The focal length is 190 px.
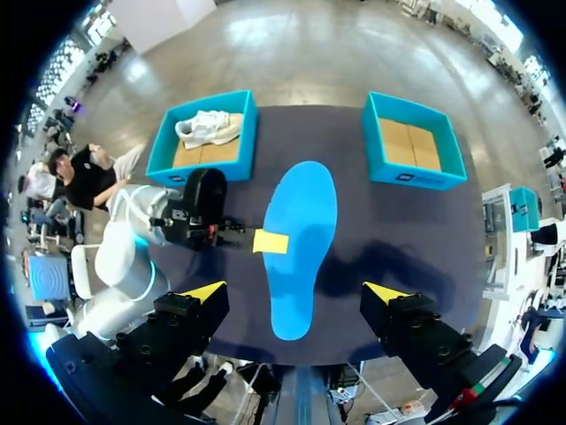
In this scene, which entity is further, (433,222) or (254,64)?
(254,64)

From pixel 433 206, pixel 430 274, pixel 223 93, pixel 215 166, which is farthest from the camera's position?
pixel 223 93

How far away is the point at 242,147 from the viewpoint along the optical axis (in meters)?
0.506

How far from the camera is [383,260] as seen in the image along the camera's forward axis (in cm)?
55.3

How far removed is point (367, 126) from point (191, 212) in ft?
2.057

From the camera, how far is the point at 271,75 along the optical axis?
65.46 inches

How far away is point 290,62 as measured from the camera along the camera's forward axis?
1.700 m

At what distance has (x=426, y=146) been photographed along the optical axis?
0.609m

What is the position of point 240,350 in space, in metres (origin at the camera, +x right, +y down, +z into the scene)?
(-0.192, 0.467, 0.517)

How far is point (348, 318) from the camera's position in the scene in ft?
1.728

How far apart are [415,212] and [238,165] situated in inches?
24.12

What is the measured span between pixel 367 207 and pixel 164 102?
9.136 ft

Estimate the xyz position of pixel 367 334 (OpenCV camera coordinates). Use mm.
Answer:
(247, 398, 513)

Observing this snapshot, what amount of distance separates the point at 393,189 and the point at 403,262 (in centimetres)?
25.6

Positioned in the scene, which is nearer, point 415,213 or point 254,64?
point 415,213

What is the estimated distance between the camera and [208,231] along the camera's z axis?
215mm

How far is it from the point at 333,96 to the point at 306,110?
1.275m

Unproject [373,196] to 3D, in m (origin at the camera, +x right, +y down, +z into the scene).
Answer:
(0.264, -0.073, 0.588)

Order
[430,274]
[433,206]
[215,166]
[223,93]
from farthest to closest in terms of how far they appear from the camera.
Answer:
[223,93] → [433,206] → [430,274] → [215,166]

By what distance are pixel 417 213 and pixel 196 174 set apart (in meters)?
0.677

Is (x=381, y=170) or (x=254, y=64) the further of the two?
(x=254, y=64)

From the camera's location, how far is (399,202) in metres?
0.582

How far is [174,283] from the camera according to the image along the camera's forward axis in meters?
0.562
